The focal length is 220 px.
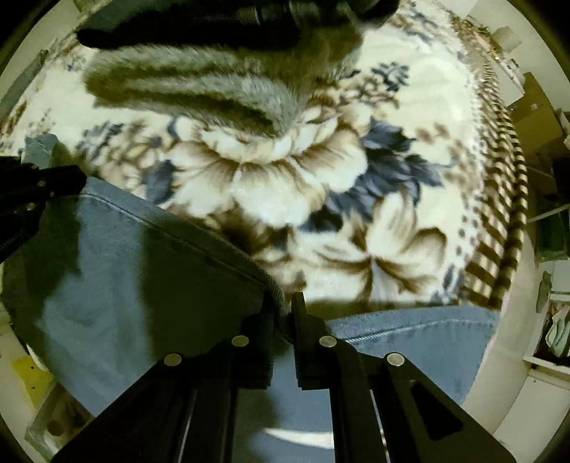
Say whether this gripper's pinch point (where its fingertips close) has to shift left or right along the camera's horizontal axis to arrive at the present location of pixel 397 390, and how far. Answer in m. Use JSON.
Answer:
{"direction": "right", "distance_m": 0.032}

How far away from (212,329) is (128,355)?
71 mm

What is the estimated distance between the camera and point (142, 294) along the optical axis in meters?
0.108

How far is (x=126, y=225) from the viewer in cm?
11.2

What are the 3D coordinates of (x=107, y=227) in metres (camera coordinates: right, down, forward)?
(-0.119, -0.010, 0.114)

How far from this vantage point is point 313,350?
0.070 meters

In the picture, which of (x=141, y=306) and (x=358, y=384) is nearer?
(x=358, y=384)

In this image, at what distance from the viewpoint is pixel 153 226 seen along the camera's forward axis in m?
0.112

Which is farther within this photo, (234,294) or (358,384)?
(234,294)

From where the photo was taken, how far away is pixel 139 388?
44mm

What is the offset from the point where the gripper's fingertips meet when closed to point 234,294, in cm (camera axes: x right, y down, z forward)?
(-2.6, -1.0, -2.1)

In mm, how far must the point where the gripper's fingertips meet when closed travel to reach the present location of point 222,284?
41

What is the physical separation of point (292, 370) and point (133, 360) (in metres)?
0.103

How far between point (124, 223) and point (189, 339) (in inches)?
3.21

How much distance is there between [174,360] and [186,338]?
0.053 metres

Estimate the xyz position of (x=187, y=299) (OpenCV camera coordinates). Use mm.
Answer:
(-51, 31, 108)

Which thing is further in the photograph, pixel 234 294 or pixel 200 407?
pixel 234 294

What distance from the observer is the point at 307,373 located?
0.201 ft

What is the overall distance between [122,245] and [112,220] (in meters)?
0.021

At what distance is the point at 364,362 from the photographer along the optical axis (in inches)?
2.47

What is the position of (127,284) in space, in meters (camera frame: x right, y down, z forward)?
(-0.096, 0.026, 0.109)

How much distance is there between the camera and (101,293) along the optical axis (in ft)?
0.360

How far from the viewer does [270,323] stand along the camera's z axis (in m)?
0.083
